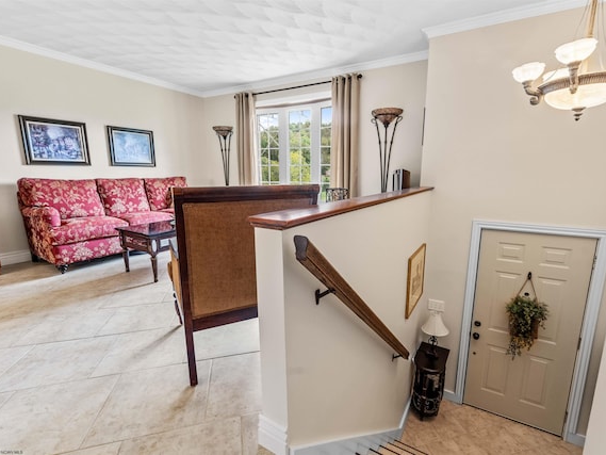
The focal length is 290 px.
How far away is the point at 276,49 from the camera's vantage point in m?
3.62

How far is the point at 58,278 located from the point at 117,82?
313 centimetres

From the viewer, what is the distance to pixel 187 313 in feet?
5.71

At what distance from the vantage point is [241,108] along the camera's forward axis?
5.17 meters

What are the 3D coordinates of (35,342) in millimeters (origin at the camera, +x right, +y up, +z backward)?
(-2038, -881, -2319)

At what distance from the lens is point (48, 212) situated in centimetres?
373

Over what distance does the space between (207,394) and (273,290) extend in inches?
45.4

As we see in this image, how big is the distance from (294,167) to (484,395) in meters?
4.08

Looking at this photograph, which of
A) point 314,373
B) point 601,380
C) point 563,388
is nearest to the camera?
point 314,373

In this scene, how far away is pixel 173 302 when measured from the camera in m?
3.05

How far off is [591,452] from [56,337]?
3746 millimetres

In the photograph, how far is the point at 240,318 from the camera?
1.88 m

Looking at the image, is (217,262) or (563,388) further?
(563,388)

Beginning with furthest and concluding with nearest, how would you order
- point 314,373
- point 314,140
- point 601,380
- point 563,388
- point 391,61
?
point 314,140 → point 391,61 → point 563,388 → point 601,380 → point 314,373

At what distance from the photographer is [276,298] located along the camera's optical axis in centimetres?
108

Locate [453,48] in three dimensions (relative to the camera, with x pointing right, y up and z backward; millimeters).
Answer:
(1491, 1768, -2777)

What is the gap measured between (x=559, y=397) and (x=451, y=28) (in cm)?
380

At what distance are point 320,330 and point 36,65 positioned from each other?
205 inches

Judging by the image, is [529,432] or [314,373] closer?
[314,373]

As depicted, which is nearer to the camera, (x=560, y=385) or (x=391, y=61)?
(x=560, y=385)

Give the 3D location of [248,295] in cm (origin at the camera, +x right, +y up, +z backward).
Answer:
(-34, -43, -185)

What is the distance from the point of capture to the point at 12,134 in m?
3.94

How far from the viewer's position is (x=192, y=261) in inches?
66.3
